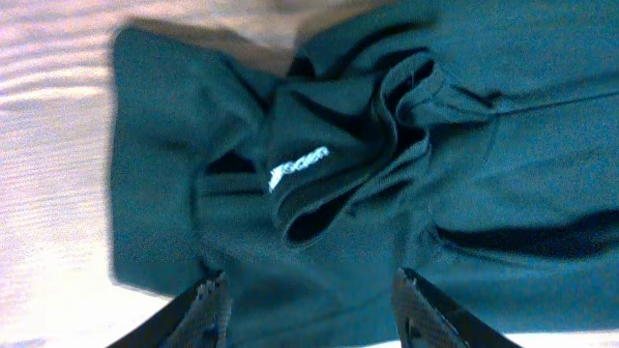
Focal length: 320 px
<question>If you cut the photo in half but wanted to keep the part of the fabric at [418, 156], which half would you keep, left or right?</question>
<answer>right</answer>
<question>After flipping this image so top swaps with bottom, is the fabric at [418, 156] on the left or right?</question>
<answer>right</answer>
